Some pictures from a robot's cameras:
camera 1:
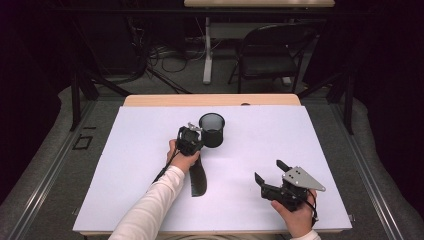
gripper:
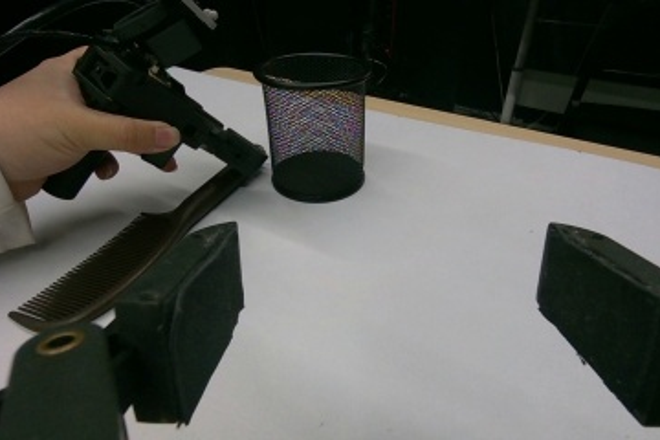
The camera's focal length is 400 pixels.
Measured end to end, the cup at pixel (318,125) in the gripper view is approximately 12.3 cm.
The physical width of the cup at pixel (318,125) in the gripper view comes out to 7.3 cm.
